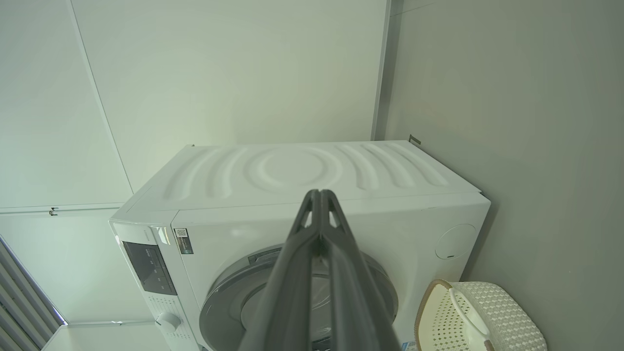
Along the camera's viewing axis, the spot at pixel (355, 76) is 1.023 m out.
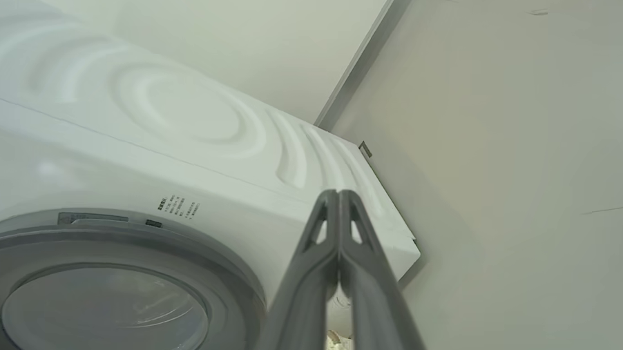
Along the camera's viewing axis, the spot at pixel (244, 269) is 0.514 m out.
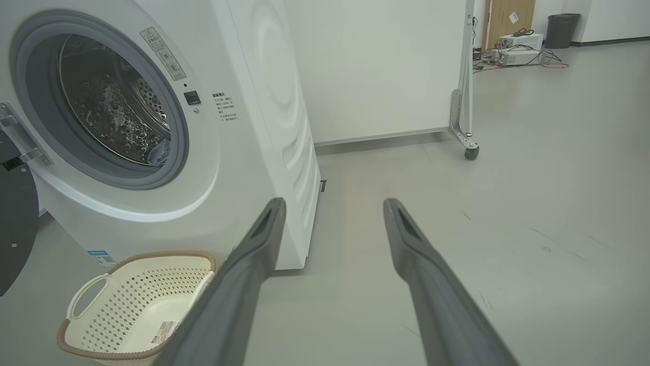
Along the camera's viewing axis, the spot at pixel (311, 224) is 0.799 m out.
